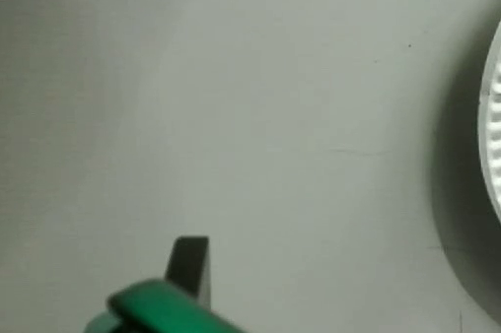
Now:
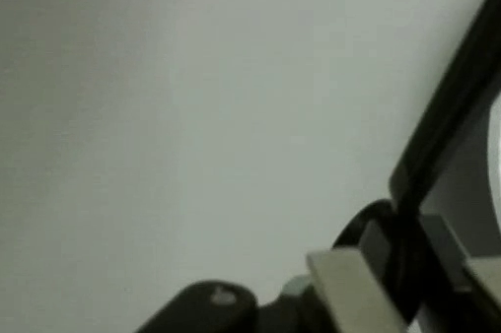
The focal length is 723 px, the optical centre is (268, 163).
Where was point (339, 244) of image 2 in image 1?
on the gripper
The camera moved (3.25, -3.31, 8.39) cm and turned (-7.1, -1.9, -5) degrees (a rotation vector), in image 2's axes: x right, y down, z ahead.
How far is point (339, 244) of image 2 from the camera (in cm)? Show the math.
Same point in image 1: it moves with the camera, so can't triangulate
Depth by eye ≈ 15.5 cm
